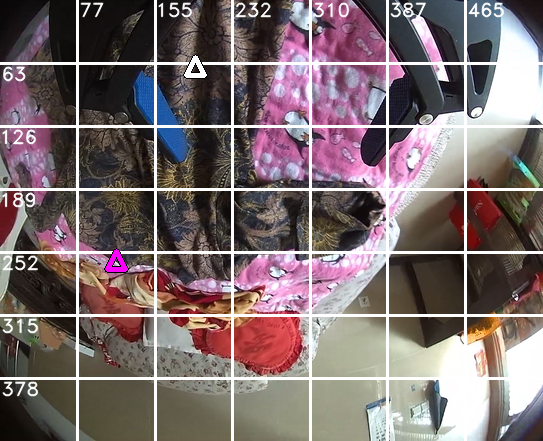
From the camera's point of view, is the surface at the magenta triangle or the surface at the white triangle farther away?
The surface at the magenta triangle.
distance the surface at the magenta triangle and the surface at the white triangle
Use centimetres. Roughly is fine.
40 centimeters.
